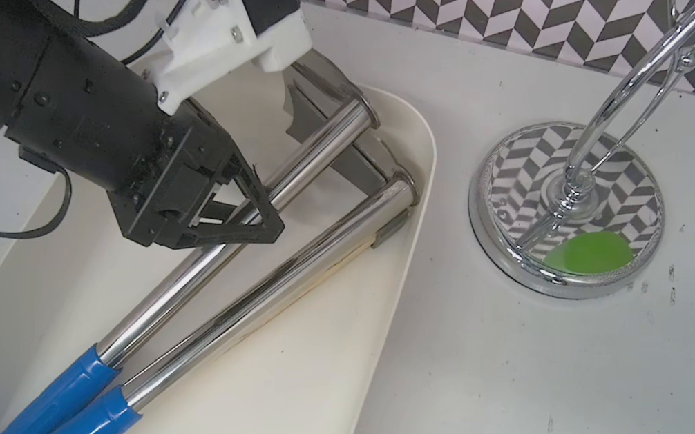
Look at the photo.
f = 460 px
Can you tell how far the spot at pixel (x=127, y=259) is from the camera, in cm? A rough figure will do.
Approximately 36 cm.
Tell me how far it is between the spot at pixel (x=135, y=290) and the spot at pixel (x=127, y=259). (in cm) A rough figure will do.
Approximately 3 cm.
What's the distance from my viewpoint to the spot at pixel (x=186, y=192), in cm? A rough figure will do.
Approximately 23 cm.
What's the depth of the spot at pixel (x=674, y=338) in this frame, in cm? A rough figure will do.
Approximately 38 cm.
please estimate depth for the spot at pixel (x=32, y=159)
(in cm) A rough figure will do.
Approximately 21 cm.
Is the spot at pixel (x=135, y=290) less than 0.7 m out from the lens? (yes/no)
Yes.
